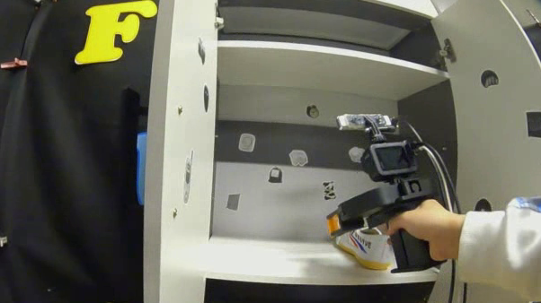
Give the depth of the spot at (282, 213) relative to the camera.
approx. 73 cm
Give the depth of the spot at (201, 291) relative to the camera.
approx. 40 cm
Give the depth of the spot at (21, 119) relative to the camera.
approx. 68 cm
